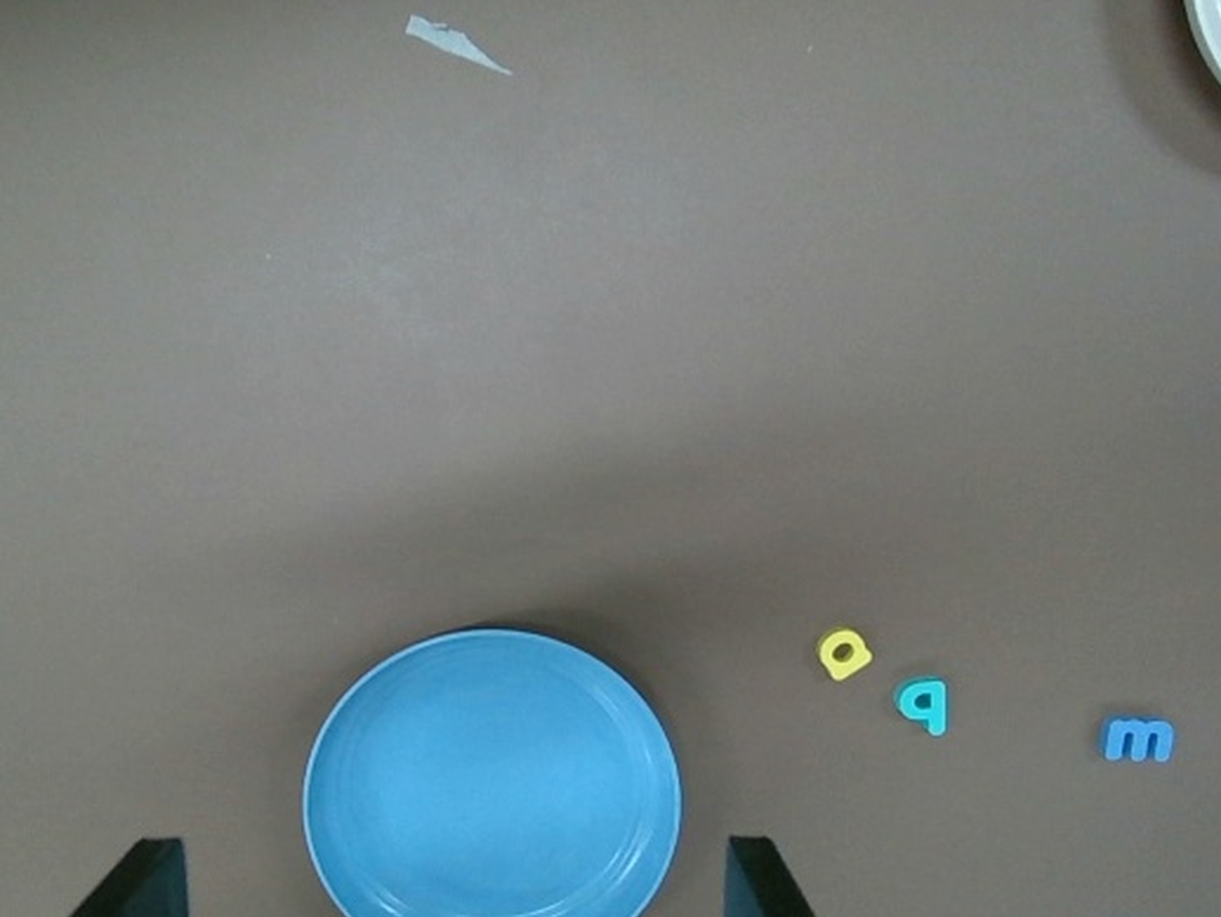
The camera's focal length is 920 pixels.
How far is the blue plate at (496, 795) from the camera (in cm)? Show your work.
True size ≈ 19.6 cm
Edges: (305, 805), (680, 805)
Size in pixels = 680 - 305 = 375 px
Depth = focal length × true size / size in pixels = 920 × 19.6 / 375 = 48.1 cm
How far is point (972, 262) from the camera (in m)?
0.458
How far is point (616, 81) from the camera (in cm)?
44.1
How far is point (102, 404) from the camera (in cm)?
46.3
